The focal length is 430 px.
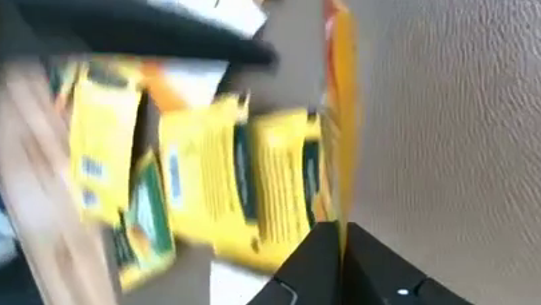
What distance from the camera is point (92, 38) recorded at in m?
0.10

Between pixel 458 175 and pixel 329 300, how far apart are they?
0.09 m

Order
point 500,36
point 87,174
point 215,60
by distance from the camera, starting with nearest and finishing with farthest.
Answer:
point 215,60 → point 500,36 → point 87,174

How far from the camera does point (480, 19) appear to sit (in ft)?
0.41

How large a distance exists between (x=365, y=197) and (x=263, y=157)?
4.5cm

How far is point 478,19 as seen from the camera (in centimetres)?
12.5

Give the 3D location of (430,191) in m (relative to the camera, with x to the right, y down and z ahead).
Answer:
(0.053, 0.013, 0.139)

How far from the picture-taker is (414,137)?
0.14 metres

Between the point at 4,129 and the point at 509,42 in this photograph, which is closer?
the point at 509,42

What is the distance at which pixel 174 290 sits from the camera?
24.7 centimetres

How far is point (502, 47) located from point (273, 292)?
9.9cm

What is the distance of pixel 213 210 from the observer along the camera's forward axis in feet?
0.65

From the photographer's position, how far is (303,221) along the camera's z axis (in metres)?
0.17

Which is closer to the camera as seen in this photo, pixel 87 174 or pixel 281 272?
pixel 281 272

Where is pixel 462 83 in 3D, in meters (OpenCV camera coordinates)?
(0.059, -0.021, 0.130)

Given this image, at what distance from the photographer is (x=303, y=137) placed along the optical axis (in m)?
0.17

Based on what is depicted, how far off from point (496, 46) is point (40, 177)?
0.38m

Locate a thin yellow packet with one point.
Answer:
(334,80)
